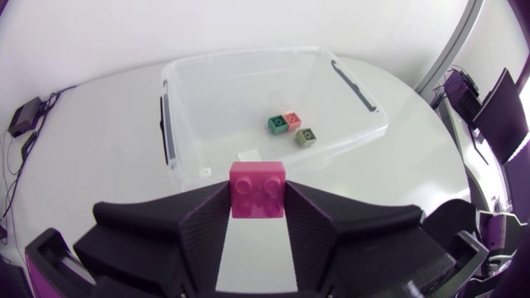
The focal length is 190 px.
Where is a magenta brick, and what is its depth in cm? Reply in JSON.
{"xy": [258, 189], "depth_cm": 10.1}
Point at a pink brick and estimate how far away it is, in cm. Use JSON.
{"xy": [291, 118], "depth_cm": 39.4}
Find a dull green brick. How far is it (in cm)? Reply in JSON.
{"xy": [306, 136], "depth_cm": 36.8}
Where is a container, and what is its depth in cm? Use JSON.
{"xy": [170, 124], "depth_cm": 18.5}
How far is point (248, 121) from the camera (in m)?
0.378
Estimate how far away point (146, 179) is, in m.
0.303
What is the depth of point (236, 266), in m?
0.243
